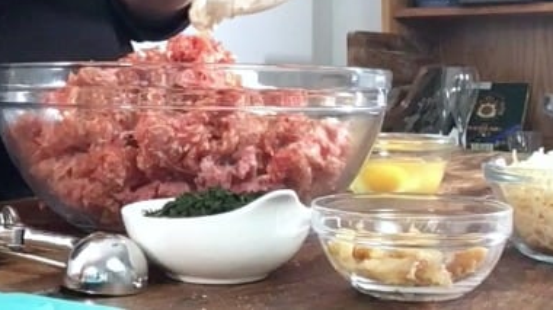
[INFO] the surface at (287, 128) camera range (mm): 1048
[INFO] 3D distance between the raw ground meat at (170, 134) and the metal scoop at (9, 239) (mm): 118
[INFO] camera-to-metal scoop distance (mm): 1004
[INFO] depth reading for the surface at (136, 172) (mm): 1047
[INFO] deeper object, the small glass bowl at (412, 242) vs the surface at (19, 28): surface at (19, 28)
